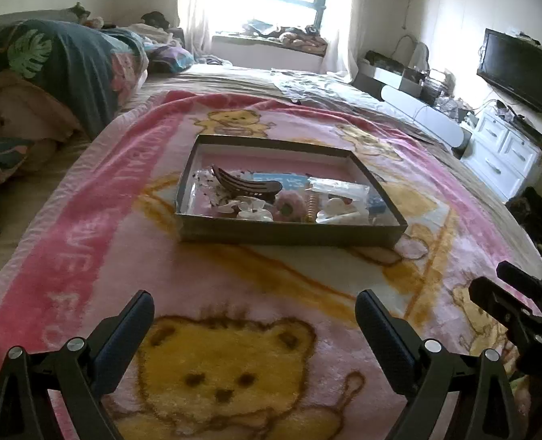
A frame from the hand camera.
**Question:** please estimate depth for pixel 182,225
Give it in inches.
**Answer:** 10.0 inches.

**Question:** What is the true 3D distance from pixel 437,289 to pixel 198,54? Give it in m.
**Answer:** 2.745 meters.

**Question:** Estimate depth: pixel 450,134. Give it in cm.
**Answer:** 141.5 centimeters.

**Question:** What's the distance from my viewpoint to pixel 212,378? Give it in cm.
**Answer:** 15.8 centimeters.

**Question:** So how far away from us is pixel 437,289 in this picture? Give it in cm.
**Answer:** 27.2 centimeters.

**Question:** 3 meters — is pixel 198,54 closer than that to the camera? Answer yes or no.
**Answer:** Yes.

